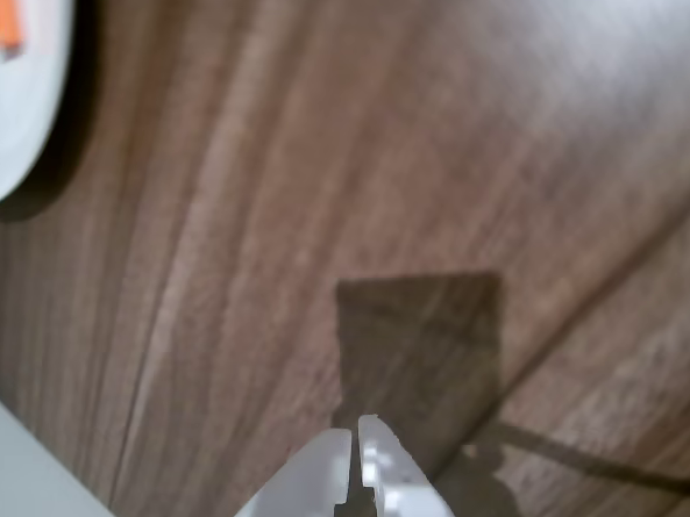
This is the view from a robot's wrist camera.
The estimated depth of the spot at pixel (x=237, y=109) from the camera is 17 cm.
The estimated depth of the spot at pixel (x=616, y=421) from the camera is 13 cm.
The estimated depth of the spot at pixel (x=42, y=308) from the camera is 25 cm.
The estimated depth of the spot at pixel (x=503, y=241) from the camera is 13 cm.
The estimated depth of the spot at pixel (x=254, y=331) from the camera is 18 cm.
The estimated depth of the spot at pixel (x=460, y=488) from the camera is 15 cm.
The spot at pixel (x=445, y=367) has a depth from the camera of 15 cm.
